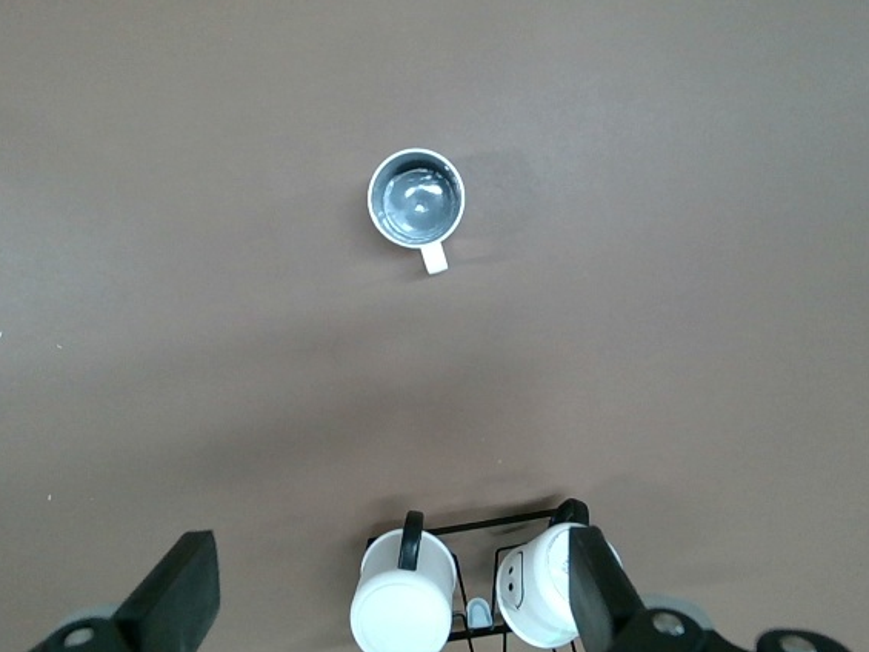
What is the Euclidean distance from the gripper fingertips to the cup at (417, 188) (millimeters)? No need to be exact. Don't use digits. four hundred forty-two millimetres
